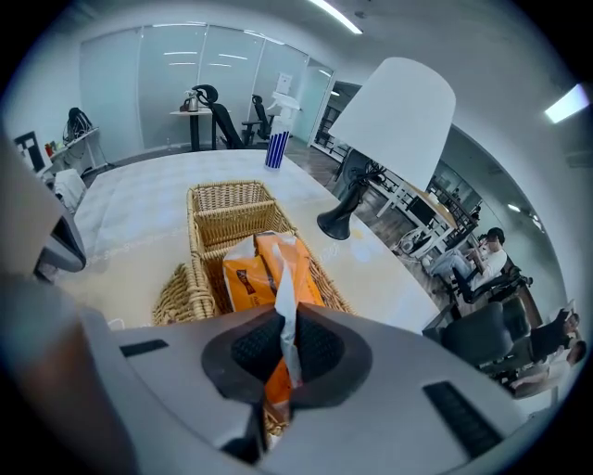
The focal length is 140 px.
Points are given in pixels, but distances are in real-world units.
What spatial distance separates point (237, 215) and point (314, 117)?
15.243 feet

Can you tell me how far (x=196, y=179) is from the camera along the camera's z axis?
0.333 meters

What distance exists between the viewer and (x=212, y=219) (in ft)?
0.574

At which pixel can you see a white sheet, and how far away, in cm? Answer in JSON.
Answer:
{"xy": [284, 302], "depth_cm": 9.1}

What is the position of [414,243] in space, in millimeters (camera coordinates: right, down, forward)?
(1689, 127, 1613)

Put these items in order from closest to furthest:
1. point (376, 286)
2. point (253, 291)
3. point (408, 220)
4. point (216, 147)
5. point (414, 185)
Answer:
1. point (253, 291)
2. point (414, 185)
3. point (376, 286)
4. point (216, 147)
5. point (408, 220)

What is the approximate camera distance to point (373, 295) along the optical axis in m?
0.258

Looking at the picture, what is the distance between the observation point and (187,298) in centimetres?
9.5

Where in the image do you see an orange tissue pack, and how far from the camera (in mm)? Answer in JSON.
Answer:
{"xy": [258, 269], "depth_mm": 121}

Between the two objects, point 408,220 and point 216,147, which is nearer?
point 216,147

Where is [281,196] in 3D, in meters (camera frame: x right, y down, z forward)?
(-0.037, -0.109, 0.389)

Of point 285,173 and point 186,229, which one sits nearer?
point 186,229

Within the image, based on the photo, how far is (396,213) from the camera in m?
2.517

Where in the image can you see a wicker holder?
(209, 210)

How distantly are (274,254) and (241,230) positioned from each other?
0.137 metres

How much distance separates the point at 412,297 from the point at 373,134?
381 mm

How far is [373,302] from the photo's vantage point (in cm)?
24.6

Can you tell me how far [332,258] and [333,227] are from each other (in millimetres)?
80

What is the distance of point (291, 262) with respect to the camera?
0.348 ft

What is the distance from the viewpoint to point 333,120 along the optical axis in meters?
3.510
